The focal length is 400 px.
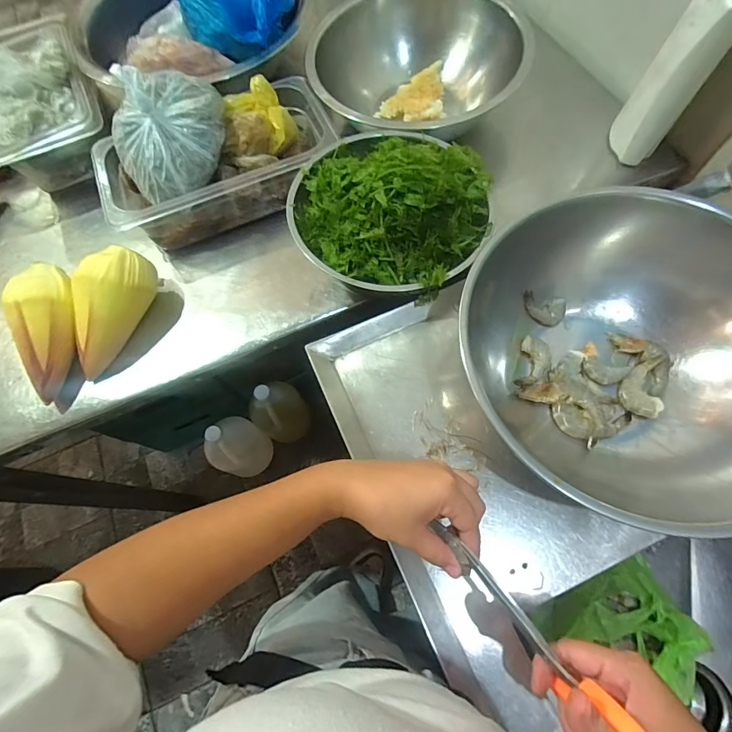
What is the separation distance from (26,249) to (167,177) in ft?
1.01

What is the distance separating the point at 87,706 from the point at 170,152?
57.0 cm

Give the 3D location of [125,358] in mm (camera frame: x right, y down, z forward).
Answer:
(-331, -10, 552)

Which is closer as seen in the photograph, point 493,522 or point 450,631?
point 450,631

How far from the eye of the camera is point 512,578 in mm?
374

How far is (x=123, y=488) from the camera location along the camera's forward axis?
0.88m

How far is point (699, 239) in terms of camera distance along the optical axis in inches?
14.62

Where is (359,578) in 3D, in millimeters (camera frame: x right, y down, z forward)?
(-17, 563, 1059)

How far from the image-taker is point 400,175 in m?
0.43

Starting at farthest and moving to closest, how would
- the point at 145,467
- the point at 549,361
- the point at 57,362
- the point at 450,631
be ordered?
the point at 145,467 → the point at 57,362 → the point at 549,361 → the point at 450,631

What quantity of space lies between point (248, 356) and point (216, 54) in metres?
0.49

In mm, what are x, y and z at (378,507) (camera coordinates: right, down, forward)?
(8, 97, 274)

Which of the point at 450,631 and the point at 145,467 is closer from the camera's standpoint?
the point at 450,631

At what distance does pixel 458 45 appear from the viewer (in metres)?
0.63

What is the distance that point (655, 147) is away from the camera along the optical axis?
1.983 feet

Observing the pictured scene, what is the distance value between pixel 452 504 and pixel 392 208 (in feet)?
1.01

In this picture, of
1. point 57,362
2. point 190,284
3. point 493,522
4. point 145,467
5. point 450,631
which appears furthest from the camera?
point 145,467

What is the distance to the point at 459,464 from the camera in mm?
412

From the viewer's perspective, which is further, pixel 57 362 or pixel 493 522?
pixel 57 362

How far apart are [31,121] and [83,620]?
0.70 m

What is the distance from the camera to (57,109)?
0.61 meters

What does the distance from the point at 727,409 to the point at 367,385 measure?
0.33m

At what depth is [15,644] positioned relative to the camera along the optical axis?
0.21 m
